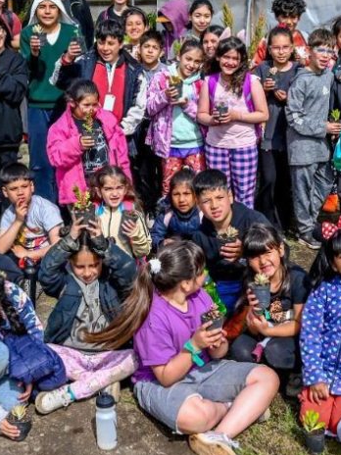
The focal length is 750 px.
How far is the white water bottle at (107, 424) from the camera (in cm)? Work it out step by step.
Opposite edges: (104, 391), (106, 451)
Real span ~ 30.5 cm
Span in the image = sqrt((106 - 104)**2 + (451 - 391)**2) = 60 px
Depth = focal length * real span / span in the image = 750 * 30.5 / 60 = 381.2 cm
